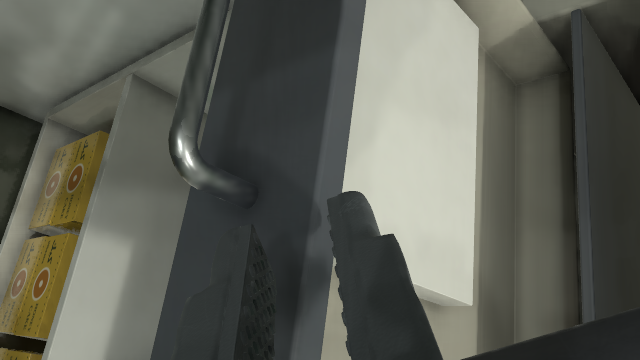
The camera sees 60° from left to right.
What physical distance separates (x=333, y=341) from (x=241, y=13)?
0.17m

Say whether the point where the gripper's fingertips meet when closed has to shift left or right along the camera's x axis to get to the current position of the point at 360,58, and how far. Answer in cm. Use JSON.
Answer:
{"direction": "right", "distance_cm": 2.7}

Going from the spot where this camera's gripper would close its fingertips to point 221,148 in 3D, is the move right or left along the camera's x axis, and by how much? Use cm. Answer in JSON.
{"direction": "left", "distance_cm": 3.7}

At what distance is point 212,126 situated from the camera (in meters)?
0.25

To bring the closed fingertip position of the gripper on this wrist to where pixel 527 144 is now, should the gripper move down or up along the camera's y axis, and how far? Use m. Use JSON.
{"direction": "up", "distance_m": 0.048}

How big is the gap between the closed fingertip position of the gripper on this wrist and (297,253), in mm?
29

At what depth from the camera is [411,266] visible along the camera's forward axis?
30.1 cm

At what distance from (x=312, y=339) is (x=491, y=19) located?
34.7 cm

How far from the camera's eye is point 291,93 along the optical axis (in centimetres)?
21.8

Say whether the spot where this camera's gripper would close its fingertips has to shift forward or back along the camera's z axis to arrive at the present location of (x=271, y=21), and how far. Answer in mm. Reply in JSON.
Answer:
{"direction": "forward", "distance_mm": 93}

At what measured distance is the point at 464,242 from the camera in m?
0.35

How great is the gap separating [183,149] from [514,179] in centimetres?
36.6

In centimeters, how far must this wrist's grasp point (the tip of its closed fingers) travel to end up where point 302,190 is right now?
4.0

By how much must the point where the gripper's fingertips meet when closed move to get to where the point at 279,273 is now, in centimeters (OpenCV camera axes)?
(-0.8, 1.5, 3.0)

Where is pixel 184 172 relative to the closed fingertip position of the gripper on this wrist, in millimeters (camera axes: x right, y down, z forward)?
(-41, -20, 35)

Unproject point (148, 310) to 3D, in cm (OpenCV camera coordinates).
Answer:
(-23.5, 17.9, 75.1)

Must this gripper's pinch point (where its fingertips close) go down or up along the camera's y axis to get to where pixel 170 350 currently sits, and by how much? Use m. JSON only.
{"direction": "down", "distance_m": 0.048}

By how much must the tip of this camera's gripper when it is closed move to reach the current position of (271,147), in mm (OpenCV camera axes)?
(-13, -30, 59)

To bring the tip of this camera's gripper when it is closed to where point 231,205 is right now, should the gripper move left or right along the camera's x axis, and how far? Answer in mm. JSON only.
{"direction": "left", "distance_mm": 30}

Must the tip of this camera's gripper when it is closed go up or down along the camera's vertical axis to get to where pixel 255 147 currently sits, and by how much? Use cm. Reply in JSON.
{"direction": "up", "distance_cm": 3.0}
